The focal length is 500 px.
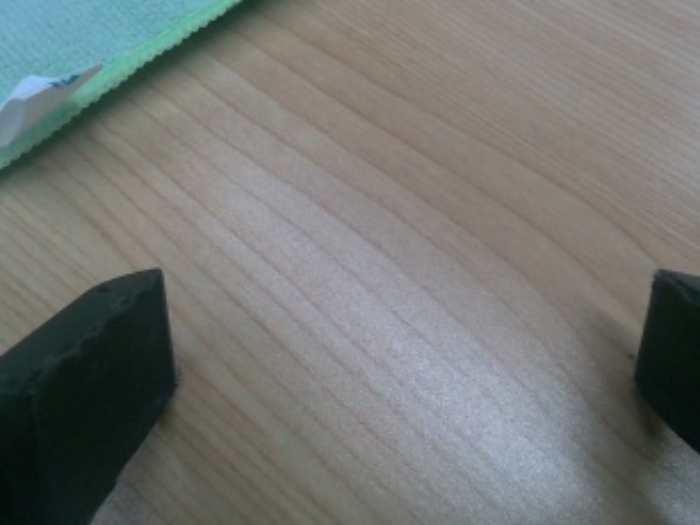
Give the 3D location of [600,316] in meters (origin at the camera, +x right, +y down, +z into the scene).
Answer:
(0.052, 0.011, 0.102)

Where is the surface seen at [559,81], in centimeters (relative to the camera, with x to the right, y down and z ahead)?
(5.7, -4.9, 13.2)

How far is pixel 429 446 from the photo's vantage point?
0.092 m

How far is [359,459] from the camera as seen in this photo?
3.60 inches

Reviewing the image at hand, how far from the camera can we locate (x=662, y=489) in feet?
0.289

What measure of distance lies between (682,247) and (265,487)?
10.2cm

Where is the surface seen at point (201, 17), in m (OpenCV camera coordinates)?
(-0.040, -0.066, 0.132)

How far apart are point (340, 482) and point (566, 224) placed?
74 millimetres

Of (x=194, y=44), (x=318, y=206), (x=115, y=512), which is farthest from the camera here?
(x=194, y=44)

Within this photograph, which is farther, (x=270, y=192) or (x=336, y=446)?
(x=270, y=192)

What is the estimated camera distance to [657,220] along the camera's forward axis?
11.2cm

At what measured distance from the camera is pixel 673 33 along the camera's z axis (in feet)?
0.457

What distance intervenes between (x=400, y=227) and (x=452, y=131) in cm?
3.1

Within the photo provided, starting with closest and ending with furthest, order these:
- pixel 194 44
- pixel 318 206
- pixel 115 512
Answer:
pixel 115 512 < pixel 318 206 < pixel 194 44

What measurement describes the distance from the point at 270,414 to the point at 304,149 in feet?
0.208

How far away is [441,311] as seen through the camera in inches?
4.08

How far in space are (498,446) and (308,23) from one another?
0.122 metres

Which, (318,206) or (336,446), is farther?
(318,206)

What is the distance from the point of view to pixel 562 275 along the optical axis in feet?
0.349

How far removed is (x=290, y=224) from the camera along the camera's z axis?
11.3cm

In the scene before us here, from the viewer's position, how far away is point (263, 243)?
0.112 m

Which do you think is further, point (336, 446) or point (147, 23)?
point (147, 23)
